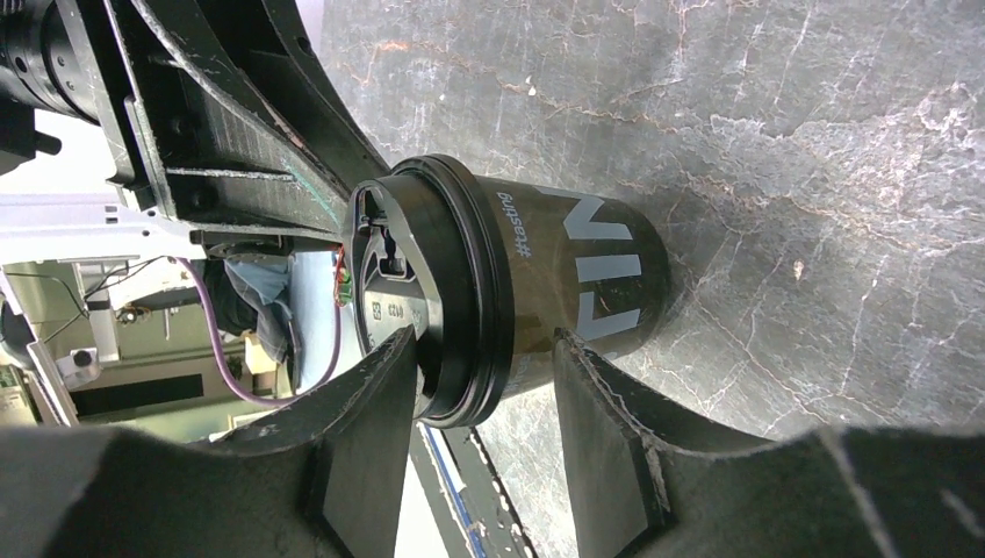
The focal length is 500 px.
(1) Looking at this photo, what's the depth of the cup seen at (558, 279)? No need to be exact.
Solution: I'd say 0.15 meters.
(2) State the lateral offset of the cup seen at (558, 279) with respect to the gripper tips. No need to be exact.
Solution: 0.02 meters to the right, more or less.
